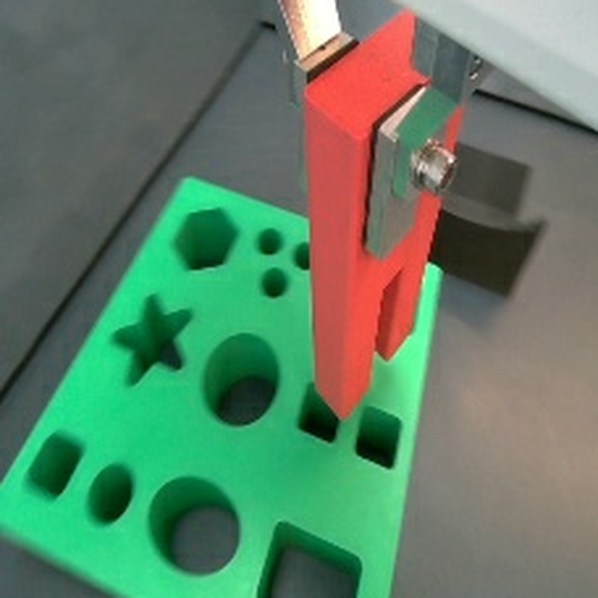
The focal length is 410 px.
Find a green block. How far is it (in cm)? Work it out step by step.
Location: (192, 389)
Endpoints: (77, 359), (406, 484)
Size in the image = √((406 - 77)² + (484 - 359)²) = 352 px
Real size ≈ 22.7 cm
Distance = focal length · real size / size in the image = 410 · 22.7 / 352 = 26.4 cm
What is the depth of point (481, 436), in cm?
31.6
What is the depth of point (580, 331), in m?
0.362
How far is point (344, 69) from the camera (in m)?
0.124
